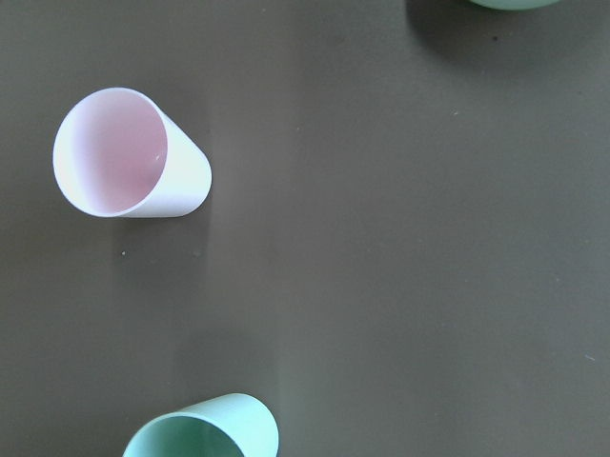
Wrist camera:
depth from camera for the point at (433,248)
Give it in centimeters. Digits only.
28.7
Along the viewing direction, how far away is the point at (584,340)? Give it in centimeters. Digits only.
26.4
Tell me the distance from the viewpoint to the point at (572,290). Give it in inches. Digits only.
10.6
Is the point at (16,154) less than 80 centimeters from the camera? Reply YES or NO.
YES
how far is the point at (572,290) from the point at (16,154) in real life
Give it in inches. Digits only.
16.6
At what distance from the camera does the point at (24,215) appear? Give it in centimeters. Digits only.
35.4
